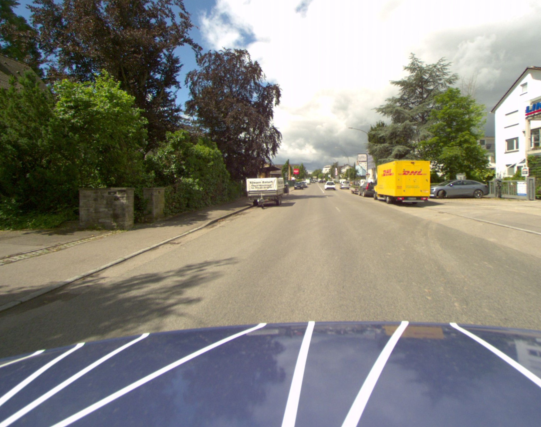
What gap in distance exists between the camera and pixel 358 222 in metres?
10.8

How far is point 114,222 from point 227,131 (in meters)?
16.5

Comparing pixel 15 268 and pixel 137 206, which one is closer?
pixel 15 268

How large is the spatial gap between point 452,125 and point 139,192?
24.6 meters

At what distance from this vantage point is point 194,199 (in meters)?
14.2

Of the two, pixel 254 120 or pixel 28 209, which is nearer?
pixel 28 209

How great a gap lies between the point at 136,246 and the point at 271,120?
1933 centimetres

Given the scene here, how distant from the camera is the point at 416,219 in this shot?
36.6ft

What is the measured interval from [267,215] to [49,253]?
26.4 feet

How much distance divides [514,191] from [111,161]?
88.7 feet

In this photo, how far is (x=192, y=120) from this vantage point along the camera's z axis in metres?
30.2

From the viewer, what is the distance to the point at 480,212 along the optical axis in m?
12.9

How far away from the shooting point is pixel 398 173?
15.7m

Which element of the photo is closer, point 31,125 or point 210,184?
point 31,125

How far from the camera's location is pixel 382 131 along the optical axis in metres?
28.2

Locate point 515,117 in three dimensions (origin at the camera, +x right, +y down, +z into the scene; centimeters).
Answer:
(2556, -983, 2435)

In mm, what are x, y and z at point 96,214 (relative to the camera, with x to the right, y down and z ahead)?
(-5471, -48, 9942)

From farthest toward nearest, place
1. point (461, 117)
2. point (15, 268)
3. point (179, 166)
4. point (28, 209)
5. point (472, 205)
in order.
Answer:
1. point (461, 117)
2. point (472, 205)
3. point (179, 166)
4. point (28, 209)
5. point (15, 268)

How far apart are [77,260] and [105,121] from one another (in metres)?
6.63

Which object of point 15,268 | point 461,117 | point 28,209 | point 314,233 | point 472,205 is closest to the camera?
point 15,268

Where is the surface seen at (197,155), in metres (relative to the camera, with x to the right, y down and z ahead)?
(-3.61, -3.05, 14.87)

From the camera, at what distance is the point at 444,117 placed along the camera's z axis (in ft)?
71.9

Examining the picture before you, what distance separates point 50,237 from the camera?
9.31m
